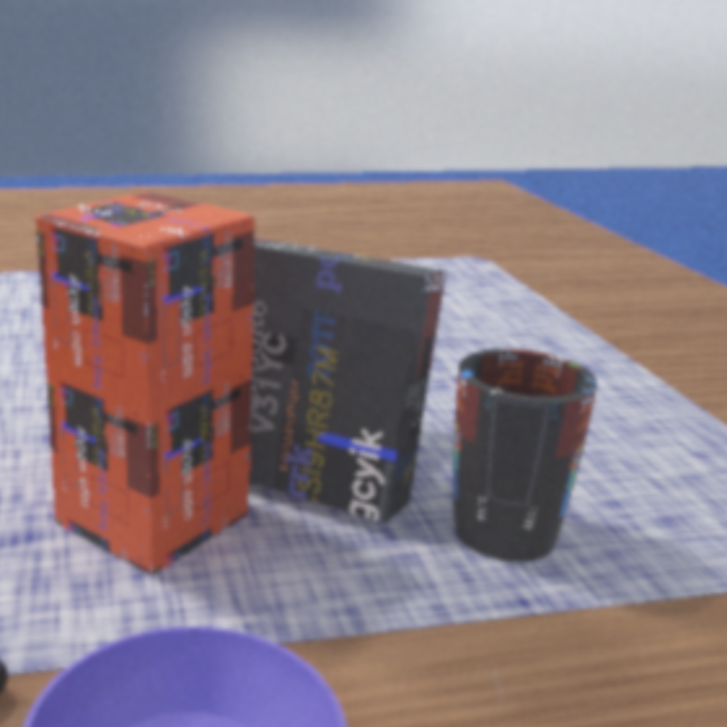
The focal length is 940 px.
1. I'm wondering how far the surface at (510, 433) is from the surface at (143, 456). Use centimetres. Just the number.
13.2
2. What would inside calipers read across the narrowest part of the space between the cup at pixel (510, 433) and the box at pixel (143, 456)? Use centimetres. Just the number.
7.9
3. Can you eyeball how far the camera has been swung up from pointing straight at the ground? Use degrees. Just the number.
67
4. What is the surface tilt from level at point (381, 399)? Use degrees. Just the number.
79
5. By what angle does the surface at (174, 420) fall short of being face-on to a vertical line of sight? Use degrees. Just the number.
90
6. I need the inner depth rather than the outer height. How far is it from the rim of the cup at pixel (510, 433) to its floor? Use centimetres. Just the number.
6.6
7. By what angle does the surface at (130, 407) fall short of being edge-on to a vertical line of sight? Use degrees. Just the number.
0
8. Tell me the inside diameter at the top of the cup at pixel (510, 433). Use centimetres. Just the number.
4.3
